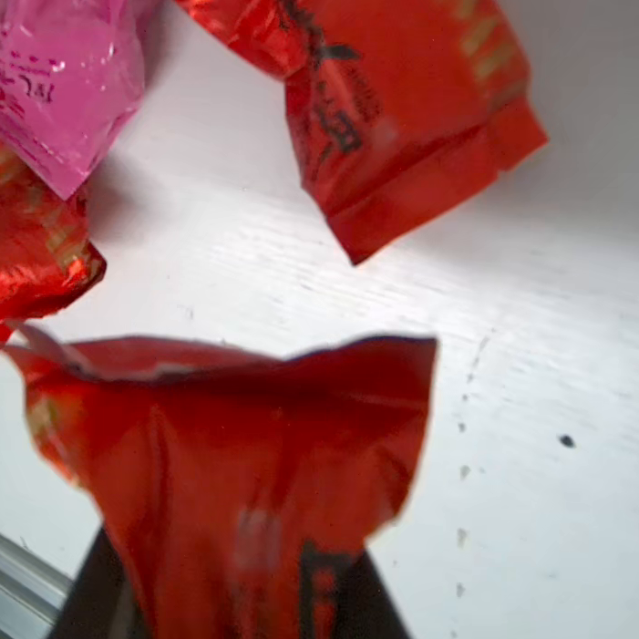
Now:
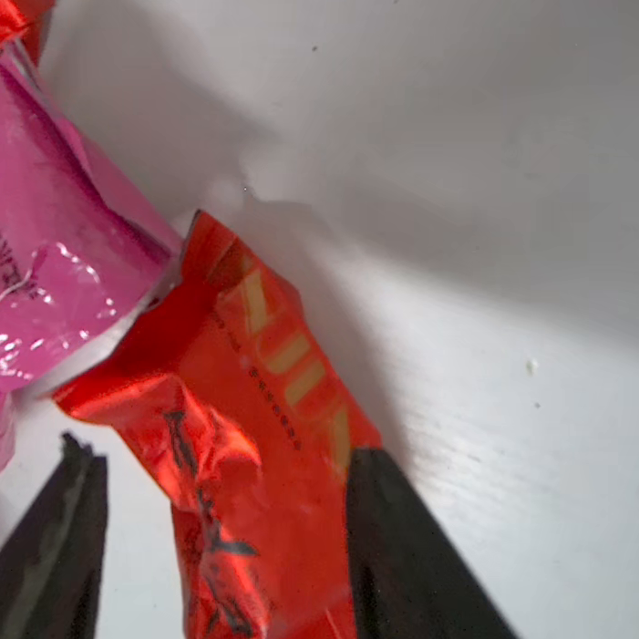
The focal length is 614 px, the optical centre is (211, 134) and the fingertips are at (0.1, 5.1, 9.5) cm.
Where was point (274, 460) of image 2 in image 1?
out of view
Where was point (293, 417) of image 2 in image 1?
out of view
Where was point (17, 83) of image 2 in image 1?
out of view
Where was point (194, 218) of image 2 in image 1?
out of view
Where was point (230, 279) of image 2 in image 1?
out of view
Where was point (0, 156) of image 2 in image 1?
out of view
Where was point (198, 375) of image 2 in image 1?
out of view
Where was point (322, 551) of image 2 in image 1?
[425, 69]
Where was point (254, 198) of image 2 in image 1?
out of view
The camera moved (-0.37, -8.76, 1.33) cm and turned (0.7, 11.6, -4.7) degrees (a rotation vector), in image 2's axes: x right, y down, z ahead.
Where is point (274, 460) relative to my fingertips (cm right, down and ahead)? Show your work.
Match in image 1: out of view, so can't triangulate
Depth by eye ≈ 12.2 cm
Right of the camera ≈ 1.2 cm
Down from the camera ≈ 6.0 cm
From the fingertips = (right, down, depth) − fingertips = (1.2, 6.0, 12.2) − (0.1, 5.1, 9.5) = (1.1, 0.9, 2.7) cm
Is that point where the fingertips would close? no
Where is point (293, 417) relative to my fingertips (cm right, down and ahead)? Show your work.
Match in image 1: out of view, so can't triangulate
Depth by eye ≈ 12.4 cm
Right of the camera ≈ 1.7 cm
Down from the camera ≈ 5.3 cm
From the fingertips = (right, down, depth) − fingertips = (1.7, 5.3, 12.4) − (0.1, 5.1, 9.5) = (1.6, 0.2, 2.9) cm
Is that point where the fingertips would close? no
